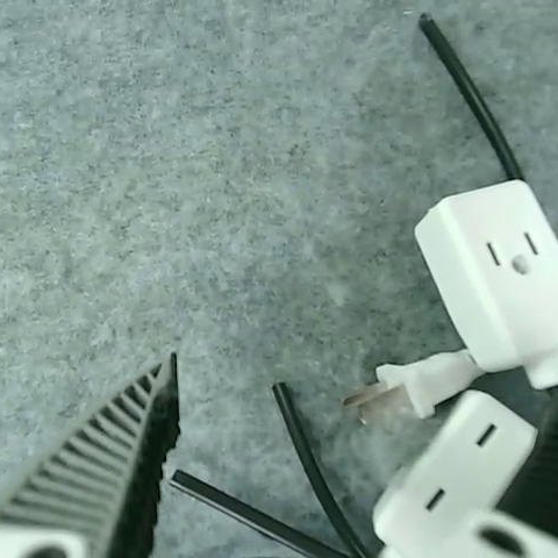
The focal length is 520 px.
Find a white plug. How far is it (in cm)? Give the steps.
Location: (423, 384)
Opposite edges: (343, 403), (476, 377)
Size in the image = sqrt((476 - 343)^2 + (403 - 377)^2) = 136 px
Actual size: about 3.8 cm
Distance from the camera = focal length * actual size / size in the image = 520 * 3.8 / 136 = 14.5 cm
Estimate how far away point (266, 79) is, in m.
0.190
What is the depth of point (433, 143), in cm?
17.6
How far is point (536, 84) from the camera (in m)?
0.178
